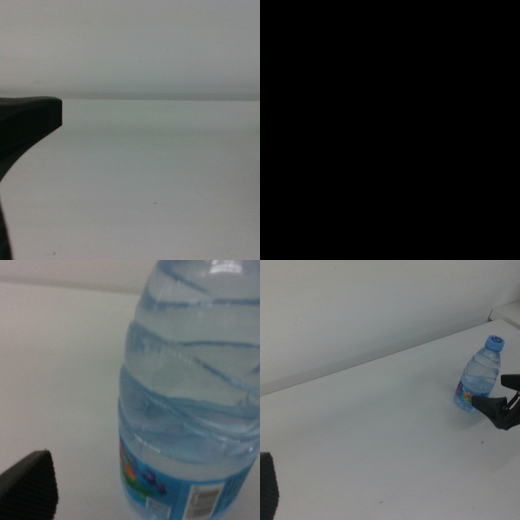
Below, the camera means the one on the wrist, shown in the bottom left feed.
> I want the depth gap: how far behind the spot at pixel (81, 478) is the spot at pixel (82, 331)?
11 centimeters
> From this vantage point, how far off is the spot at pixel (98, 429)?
23 centimeters
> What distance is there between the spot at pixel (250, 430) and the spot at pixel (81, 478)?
12 centimeters
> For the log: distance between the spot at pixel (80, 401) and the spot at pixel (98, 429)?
3 centimeters
